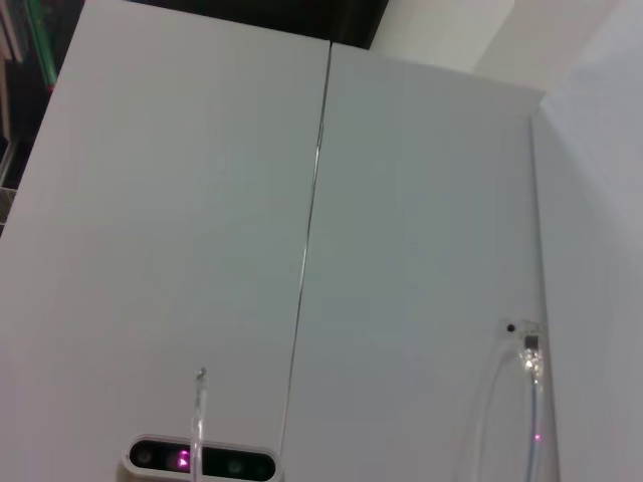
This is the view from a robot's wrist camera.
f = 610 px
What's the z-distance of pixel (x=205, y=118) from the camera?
From where the picture was taken, pixel (x=205, y=118) is about 865 mm away.
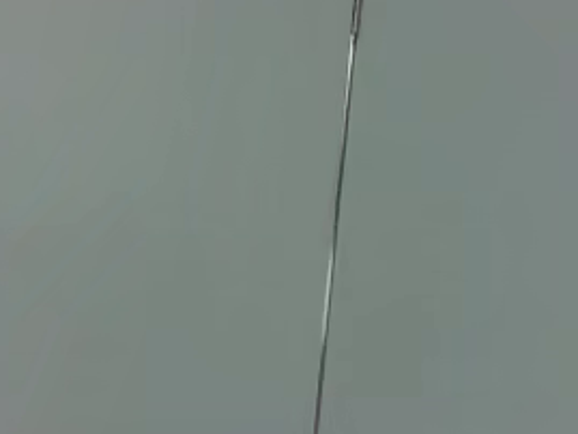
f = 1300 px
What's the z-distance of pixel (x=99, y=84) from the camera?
From where the picture was taken, pixel (x=99, y=84) is about 849 mm away.
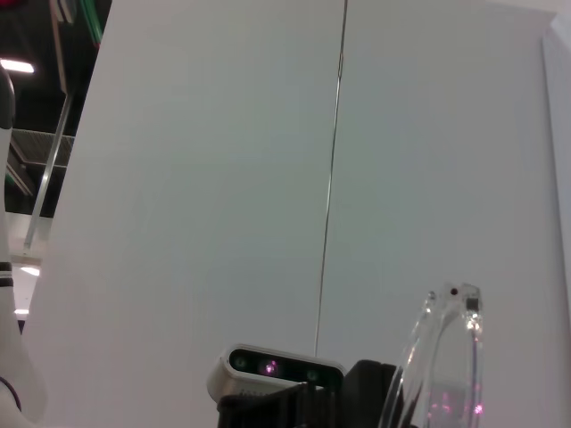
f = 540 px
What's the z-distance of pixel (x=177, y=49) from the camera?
From where the picture was taken, pixel (x=177, y=49) is about 846 mm away.
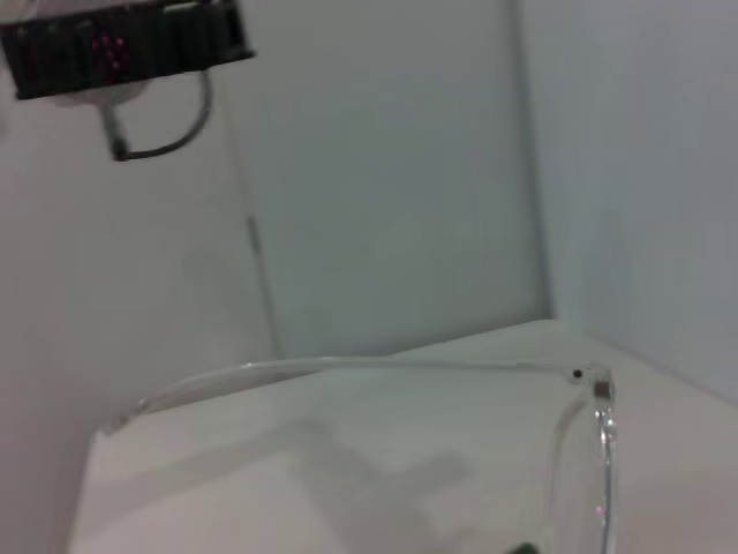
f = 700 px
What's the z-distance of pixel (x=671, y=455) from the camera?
From where the picture was taken, pixel (x=671, y=455) is about 626 mm away.
